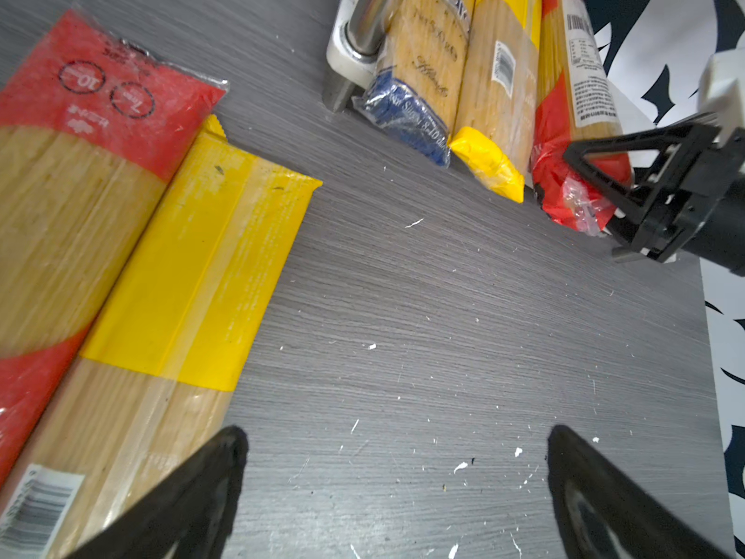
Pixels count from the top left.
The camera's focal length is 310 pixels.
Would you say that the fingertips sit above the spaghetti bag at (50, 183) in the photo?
No.
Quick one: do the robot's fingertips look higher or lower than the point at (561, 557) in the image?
Higher.
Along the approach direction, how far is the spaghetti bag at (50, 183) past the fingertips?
Approx. 4.0 in.
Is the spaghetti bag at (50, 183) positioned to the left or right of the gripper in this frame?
Left.
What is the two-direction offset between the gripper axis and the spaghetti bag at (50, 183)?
6.8 in left / 2.1 in up.
